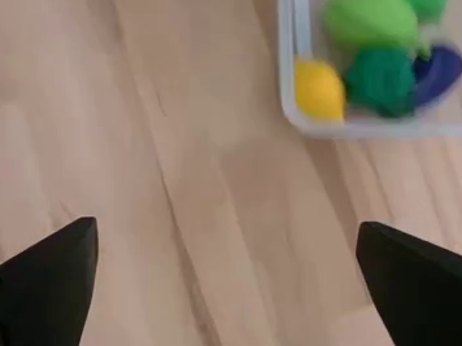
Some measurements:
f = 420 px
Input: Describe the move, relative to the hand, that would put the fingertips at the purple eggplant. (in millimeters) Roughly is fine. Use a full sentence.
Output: The fingertips will meet the purple eggplant after a gripper-frame move of 178 mm right, 13 mm up and 227 mm forward.
